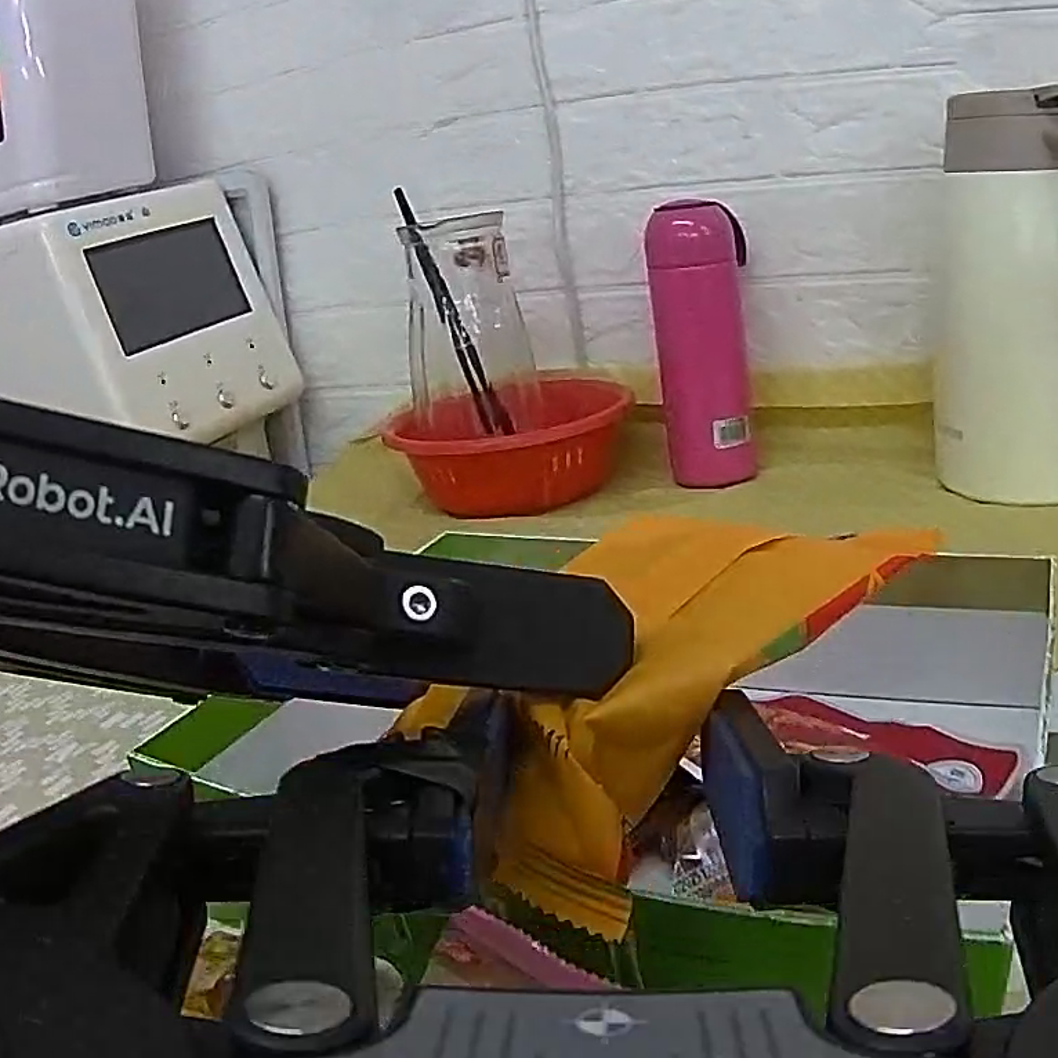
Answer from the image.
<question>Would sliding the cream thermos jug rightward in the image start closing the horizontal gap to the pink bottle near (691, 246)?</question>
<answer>no</answer>
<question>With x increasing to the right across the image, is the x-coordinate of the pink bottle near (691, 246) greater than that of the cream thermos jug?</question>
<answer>no</answer>
